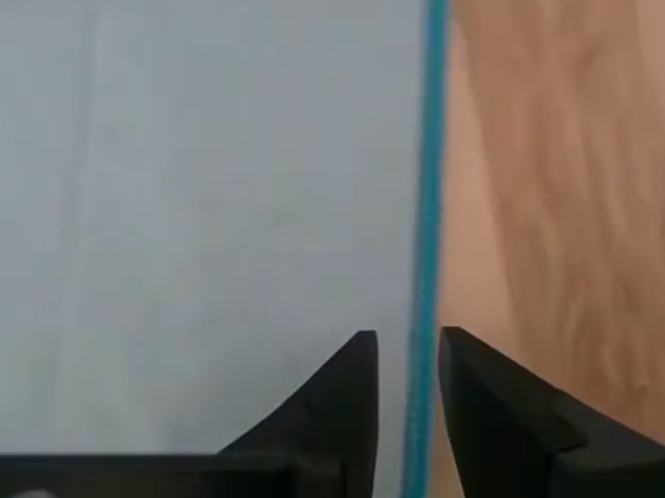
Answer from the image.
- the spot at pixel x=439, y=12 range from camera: 6 inches
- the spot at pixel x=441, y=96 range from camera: 6 inches
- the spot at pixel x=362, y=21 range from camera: 6 inches
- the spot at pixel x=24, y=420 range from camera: 6 inches
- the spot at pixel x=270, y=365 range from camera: 5 inches
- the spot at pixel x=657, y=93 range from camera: 5 inches
